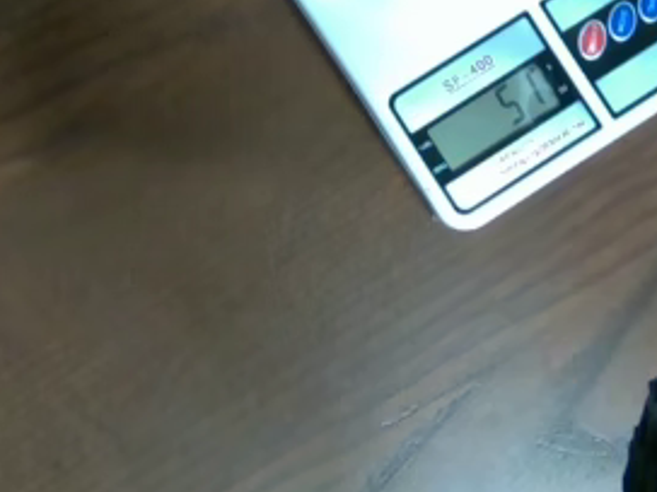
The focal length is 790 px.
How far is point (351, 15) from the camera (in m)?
0.314
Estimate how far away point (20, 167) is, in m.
0.334
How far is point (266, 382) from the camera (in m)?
0.313
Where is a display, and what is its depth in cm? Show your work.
Position in the image: (518, 100)
Endpoints: (438, 151), (550, 80)
Apparent size = √((550 - 438)² + (151 - 80)²) = 133 px
Real size ≈ 5.4 cm
Depth = focal length · real size / apparent size = 790 · 5.4 / 133 = 32.1 cm
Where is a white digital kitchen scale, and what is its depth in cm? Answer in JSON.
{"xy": [518, 30], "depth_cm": 31.2}
